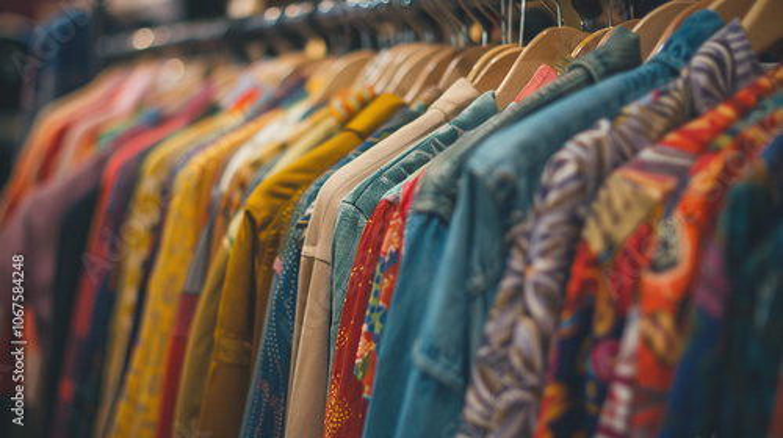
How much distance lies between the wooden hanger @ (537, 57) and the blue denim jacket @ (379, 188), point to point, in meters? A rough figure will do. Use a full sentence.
The estimated distance from the blue denim jacket @ (379, 188) to the wooden hanger @ (537, 57) is 0.35 m.
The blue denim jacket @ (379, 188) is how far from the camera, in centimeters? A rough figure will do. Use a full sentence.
Looking through the camera, the blue denim jacket @ (379, 188) is about 164 cm away.
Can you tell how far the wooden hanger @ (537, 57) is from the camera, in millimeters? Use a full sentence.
From where the picture was taken, the wooden hanger @ (537, 57) is about 1744 mm away.
